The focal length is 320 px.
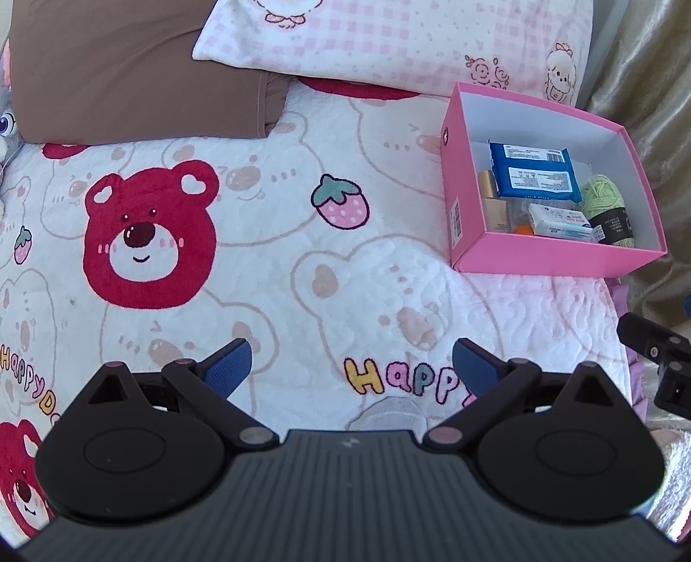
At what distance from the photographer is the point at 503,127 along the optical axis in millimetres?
386

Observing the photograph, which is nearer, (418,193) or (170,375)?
(170,375)

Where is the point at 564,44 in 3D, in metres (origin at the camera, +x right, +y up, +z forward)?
(0.382, 0.393, 0.370)

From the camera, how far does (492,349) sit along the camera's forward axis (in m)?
0.323

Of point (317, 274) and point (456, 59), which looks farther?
point (456, 59)

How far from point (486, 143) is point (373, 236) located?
0.234 metres

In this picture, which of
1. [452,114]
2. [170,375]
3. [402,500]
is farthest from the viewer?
[452,114]

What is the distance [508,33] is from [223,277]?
0.554 metres

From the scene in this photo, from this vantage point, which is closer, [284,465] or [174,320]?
[284,465]

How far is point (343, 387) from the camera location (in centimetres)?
31.2

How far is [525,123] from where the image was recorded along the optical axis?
36.9 centimetres

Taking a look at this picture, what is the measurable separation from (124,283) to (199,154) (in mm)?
210

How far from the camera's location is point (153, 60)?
33.7cm

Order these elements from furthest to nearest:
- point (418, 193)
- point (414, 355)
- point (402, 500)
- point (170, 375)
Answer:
point (418, 193)
point (414, 355)
point (170, 375)
point (402, 500)

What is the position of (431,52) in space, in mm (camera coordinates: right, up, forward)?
(122, 316, 390)

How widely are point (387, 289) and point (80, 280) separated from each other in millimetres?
425

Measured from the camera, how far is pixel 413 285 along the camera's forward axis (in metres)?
0.351

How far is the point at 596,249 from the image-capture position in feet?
0.882

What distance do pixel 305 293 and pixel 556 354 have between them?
0.307 metres

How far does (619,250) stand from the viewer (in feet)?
0.864

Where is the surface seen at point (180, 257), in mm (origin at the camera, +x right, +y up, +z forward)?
(-208, 12, 362)

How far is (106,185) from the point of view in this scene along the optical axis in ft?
1.295

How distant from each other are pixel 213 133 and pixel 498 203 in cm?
39.9
